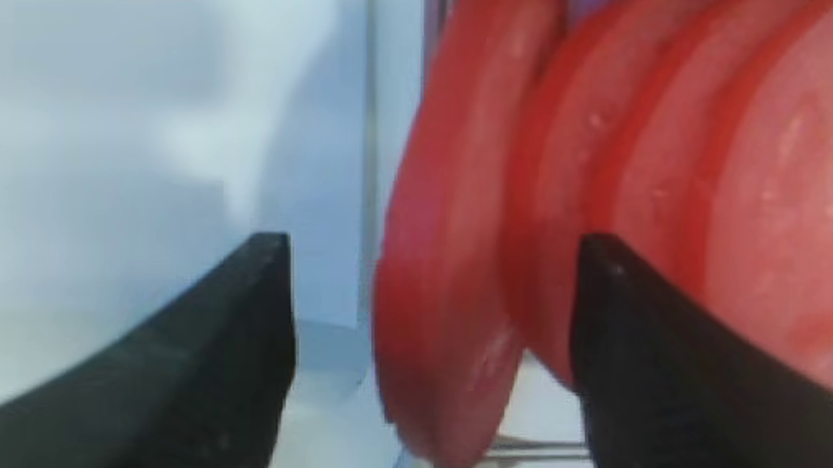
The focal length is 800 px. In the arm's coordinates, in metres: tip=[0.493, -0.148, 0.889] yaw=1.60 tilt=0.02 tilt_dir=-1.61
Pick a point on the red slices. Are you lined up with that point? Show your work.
Red slices: at (459, 237)
Spot straight below the gripper: (436, 351)
Error right in the picture ≈ 0.003 m
Error up in the picture ≈ 0.024 m
Picture right, in the arm's axes = (cos(yaw), sin(yaw)) = (cos(1.60), sin(1.60)) = (-0.029, 1.000)
Picture up, in the arm's axes = (-sin(yaw), cos(yaw)) = (-1.000, -0.029)
Move = error right * picture right + error up * picture up = 0.003 * (-0.029, 1.000) + 0.024 * (-1.000, -0.029) = (-0.024, 0.002) m
New position = tip + move = (0.493, -0.148) + (-0.024, 0.002) = (0.469, -0.146) m
Length of the move = sqrt((-0.024)^2 + 0.002^2) = 0.024 m
Lined up (within 0.02 m)? 0.024 >= 0.02, so no
